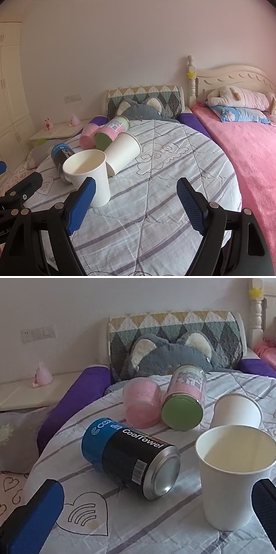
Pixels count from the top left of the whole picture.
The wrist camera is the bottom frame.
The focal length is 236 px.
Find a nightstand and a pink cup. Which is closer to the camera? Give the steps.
Nightstand: pixel (8, 398), depth ≈ 120.4 cm
Pink cup: pixel (140, 407), depth ≈ 36.1 cm
Comparison: 36.1 < 120.4
Answer: pink cup
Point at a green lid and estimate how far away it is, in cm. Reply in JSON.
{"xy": [184, 401], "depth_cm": 34.3}
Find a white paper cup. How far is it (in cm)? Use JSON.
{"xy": [232, 480], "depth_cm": 16.4}
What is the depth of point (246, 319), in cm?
121.0
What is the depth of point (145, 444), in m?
0.244
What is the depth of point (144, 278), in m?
1.126
